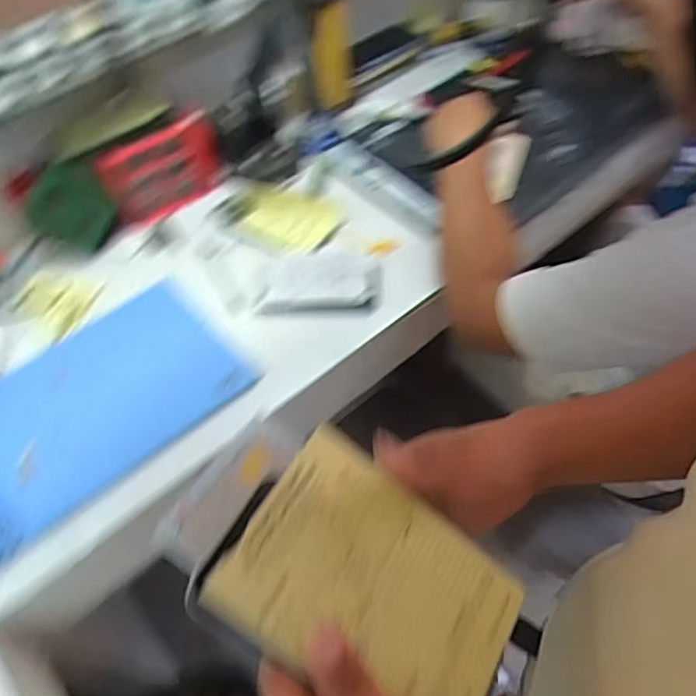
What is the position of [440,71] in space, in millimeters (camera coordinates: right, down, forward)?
(166, -495, 1067)

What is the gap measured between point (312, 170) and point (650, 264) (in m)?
0.506

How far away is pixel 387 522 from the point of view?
311mm

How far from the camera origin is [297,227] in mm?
823

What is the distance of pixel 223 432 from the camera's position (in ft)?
2.468

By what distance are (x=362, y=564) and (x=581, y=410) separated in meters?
0.180

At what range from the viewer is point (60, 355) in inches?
27.04

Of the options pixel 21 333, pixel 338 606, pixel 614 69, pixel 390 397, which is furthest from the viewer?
pixel 390 397

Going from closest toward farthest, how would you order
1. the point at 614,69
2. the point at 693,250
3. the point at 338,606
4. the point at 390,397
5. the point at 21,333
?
the point at 338,606
the point at 693,250
the point at 21,333
the point at 614,69
the point at 390,397

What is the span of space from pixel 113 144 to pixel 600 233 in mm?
887

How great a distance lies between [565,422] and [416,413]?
89.7cm

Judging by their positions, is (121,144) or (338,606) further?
(121,144)

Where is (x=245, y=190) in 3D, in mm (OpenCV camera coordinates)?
(-152, -231, 865)

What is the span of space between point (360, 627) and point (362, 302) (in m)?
0.523

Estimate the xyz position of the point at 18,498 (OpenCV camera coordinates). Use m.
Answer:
(-0.347, 0.159, 0.600)

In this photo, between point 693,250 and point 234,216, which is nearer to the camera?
point 693,250

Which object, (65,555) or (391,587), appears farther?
(65,555)

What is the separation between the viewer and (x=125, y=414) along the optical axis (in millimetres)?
671

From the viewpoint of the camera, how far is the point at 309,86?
2.910ft

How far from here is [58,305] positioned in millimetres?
722

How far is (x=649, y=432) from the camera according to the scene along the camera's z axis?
14.43 inches

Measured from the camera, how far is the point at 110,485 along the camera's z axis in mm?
634

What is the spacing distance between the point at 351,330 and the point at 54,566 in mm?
433
